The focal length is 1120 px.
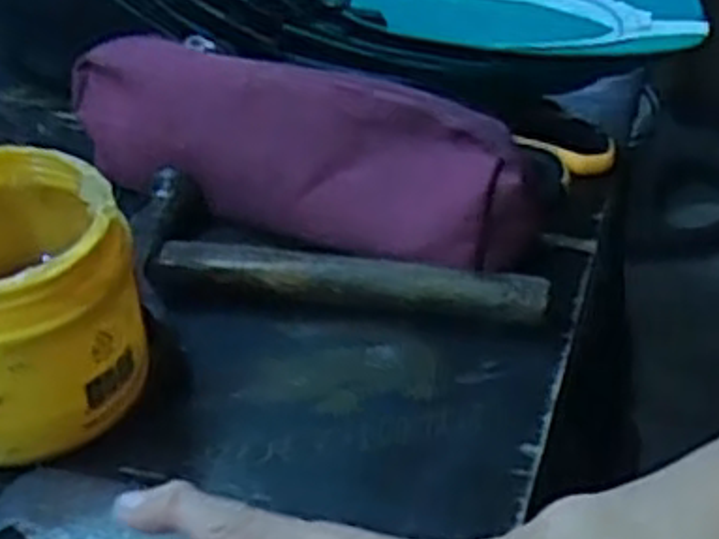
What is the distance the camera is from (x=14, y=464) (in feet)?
1.334

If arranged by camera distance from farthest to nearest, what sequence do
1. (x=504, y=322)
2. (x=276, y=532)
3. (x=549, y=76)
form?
(x=549, y=76) → (x=504, y=322) → (x=276, y=532)

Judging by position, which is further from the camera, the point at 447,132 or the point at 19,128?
the point at 19,128

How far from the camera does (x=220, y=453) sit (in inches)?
16.59

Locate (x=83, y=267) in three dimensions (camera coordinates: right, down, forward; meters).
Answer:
(-0.093, -0.001, 0.378)

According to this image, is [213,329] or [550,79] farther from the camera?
[550,79]

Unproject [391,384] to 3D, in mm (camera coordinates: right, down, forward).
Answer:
(13, 46, 449)

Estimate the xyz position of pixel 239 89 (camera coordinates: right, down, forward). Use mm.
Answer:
(-53, -79, 494)

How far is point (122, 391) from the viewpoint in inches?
16.37

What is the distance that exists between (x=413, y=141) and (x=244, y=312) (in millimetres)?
101

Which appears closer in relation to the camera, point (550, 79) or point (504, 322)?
point (504, 322)

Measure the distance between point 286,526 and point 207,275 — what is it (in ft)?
0.587

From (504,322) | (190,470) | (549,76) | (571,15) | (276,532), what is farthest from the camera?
(571,15)

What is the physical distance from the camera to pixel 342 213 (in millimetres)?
489

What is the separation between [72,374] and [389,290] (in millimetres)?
139

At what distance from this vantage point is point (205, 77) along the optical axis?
1.646ft

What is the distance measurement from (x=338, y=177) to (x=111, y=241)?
127 mm

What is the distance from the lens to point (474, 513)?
40.2 cm

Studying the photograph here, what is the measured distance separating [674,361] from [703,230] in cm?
23.7

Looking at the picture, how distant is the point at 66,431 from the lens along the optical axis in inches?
15.81

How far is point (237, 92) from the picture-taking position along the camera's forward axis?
1.623 ft

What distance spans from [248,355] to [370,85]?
0.127m

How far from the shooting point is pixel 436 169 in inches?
18.55
